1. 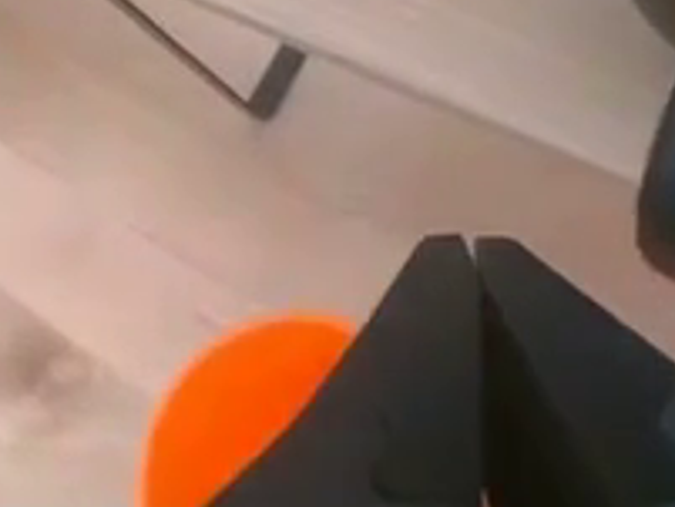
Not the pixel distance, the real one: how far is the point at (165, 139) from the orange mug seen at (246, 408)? About 16.5 cm.
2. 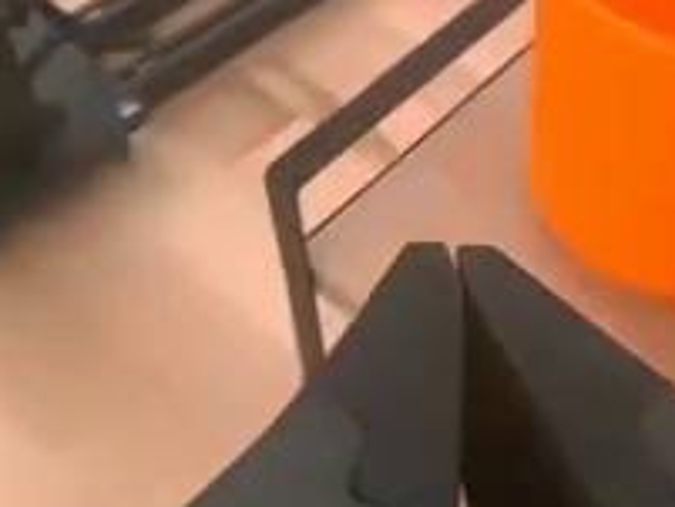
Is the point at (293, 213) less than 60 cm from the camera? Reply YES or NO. YES.
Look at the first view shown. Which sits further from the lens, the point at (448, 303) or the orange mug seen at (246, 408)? The orange mug seen at (246, 408).
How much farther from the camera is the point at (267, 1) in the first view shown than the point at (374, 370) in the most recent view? 18.5 cm.
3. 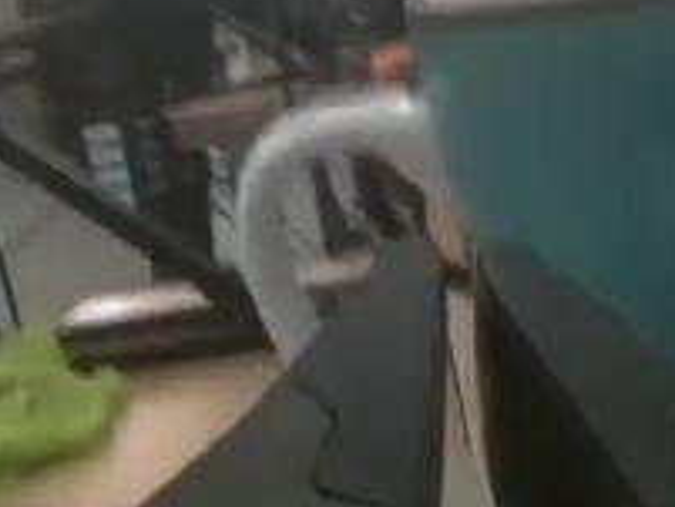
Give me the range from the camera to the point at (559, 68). About 15.9 cm.
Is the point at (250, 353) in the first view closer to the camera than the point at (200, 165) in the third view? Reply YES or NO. YES.
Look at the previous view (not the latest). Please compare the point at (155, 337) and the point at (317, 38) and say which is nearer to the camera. The point at (155, 337).
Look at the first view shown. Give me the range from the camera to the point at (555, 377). About 7.8 cm.
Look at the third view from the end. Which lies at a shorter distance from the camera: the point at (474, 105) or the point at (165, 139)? The point at (474, 105).
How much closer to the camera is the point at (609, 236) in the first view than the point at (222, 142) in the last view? 170.1 cm.
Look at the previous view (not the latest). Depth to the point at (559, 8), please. About 22.9 cm.
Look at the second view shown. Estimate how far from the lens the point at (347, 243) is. About 30.0 cm.
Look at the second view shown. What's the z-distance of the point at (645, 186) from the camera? About 24.2 cm.
